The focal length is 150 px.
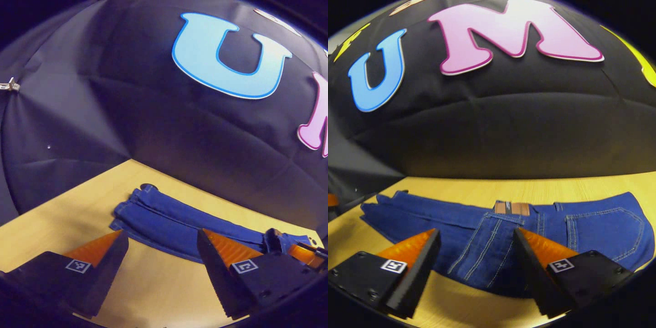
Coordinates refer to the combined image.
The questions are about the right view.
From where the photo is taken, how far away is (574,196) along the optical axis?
307 millimetres

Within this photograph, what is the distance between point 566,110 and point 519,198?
0.26 metres

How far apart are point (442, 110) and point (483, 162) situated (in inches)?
7.90

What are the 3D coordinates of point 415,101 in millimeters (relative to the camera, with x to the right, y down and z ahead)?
(-212, -206, 336)

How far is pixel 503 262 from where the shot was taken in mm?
156

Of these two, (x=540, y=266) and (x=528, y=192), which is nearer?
(x=540, y=266)

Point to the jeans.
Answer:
(500,232)

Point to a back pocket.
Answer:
(606, 228)

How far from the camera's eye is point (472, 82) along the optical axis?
0.921ft

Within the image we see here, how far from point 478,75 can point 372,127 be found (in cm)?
48.9

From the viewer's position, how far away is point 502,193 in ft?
1.25

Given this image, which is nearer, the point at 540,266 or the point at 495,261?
the point at 540,266

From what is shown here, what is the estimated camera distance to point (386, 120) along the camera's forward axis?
1.306 ft

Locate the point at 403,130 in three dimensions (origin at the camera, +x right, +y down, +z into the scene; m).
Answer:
(-0.296, -0.131, 0.419)

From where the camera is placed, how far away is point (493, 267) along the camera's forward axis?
0.492ft

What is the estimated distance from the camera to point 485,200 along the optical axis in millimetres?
364

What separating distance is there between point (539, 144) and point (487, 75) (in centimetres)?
21.8

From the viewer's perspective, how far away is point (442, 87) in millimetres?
300

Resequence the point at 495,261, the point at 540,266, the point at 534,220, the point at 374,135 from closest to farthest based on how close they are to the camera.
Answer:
the point at 540,266
the point at 495,261
the point at 534,220
the point at 374,135
